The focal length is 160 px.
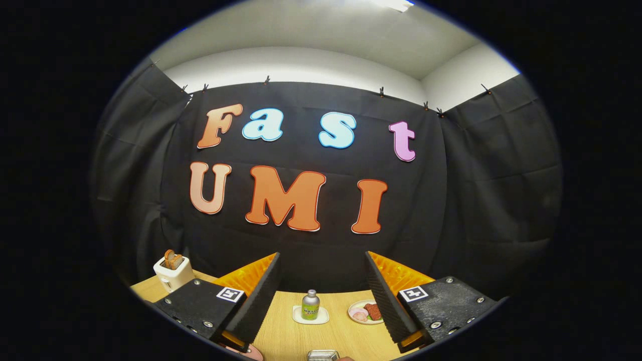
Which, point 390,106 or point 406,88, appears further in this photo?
point 406,88

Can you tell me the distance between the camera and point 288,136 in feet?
2.44

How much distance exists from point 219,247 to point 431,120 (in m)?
1.56

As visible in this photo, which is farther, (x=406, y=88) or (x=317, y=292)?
(x=406, y=88)

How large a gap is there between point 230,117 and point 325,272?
1059 mm

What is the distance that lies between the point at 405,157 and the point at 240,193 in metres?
0.87

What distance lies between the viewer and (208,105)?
0.71 metres

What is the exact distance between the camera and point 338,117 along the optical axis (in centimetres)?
77.8

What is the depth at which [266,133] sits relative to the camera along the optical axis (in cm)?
73.5

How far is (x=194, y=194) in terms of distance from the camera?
673mm

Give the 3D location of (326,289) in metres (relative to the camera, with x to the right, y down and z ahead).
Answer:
(0.010, 0.618, 0.706)

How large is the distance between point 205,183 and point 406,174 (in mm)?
1056

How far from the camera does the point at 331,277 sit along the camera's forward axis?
71.5 cm

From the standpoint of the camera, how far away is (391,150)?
0.80 metres

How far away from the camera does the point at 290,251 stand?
704 millimetres

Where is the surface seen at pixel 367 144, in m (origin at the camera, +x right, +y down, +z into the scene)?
(0.215, -0.244, 0.781)

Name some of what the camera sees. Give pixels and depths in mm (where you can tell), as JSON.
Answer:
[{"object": "small green bottle", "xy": [310, 305], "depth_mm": 383}, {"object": "white wall", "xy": [301, 62]}, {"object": "white toaster", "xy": [172, 273]}, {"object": "light wooden desk", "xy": [286, 336]}, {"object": "small plate", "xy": [361, 313]}]

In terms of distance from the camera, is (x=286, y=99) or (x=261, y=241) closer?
(x=261, y=241)
